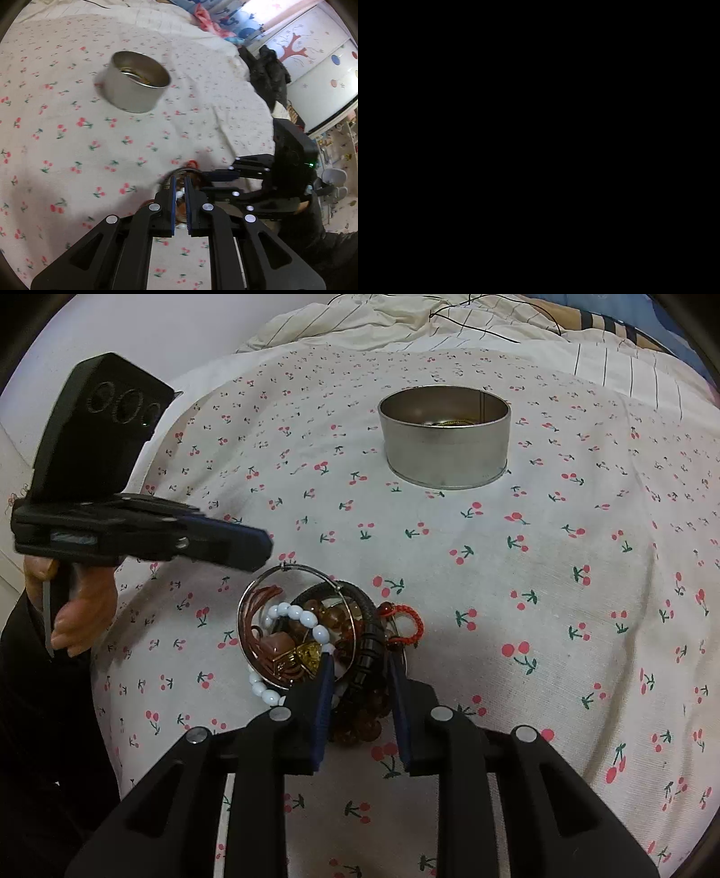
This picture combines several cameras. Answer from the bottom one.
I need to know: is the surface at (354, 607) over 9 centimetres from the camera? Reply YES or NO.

YES.

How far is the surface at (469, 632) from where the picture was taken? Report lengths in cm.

It's roughly 12.4 centimetres from the lens.

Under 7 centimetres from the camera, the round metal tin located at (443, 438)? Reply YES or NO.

NO.

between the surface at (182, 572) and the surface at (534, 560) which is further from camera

My answer is the surface at (182, 572).

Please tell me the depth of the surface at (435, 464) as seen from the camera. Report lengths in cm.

The surface at (435, 464) sits about 16.4 centimetres away.

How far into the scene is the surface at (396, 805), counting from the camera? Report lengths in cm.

9.0 centimetres from the camera.

